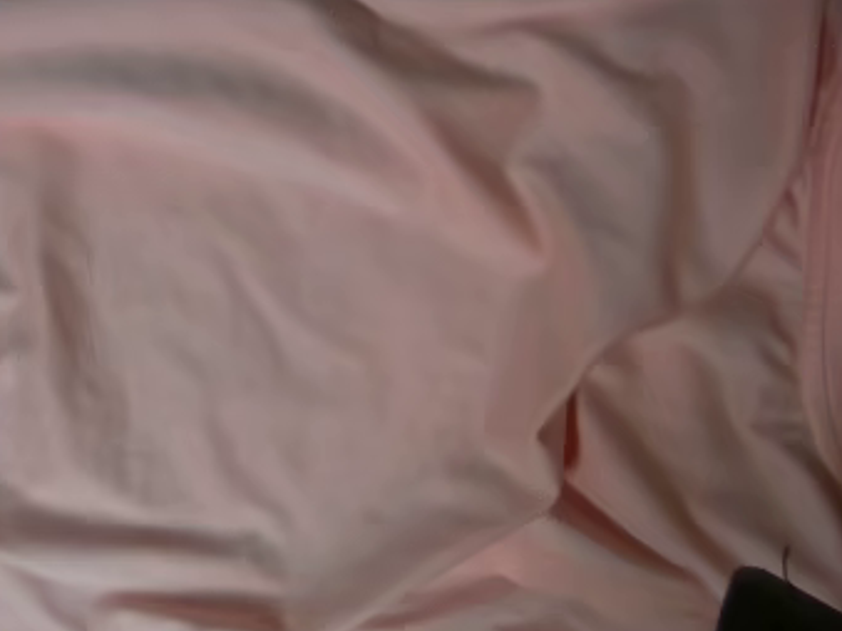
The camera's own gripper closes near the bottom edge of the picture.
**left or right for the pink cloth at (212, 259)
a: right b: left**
b

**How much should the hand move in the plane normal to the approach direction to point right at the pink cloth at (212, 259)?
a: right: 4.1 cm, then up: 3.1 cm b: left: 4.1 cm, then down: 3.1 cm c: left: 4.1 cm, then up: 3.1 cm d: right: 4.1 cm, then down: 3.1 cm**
b

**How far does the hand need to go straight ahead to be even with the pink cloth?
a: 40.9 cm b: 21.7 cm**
b

